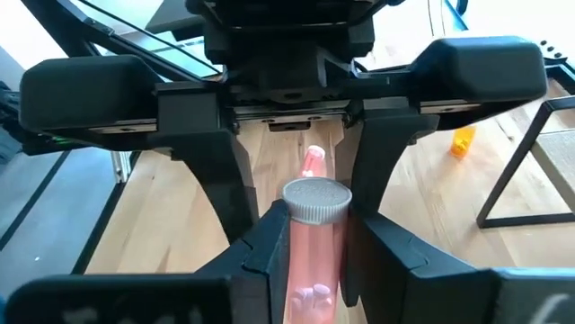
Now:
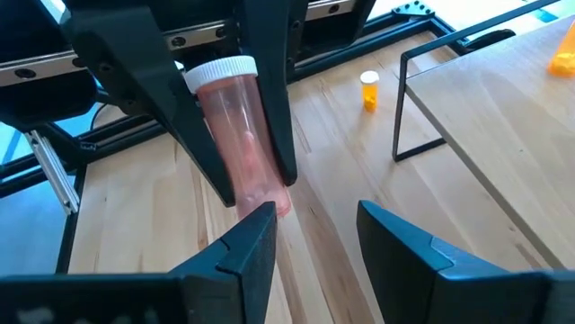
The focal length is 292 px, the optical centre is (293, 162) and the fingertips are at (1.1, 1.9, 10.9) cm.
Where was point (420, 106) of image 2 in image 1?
[546, 170]
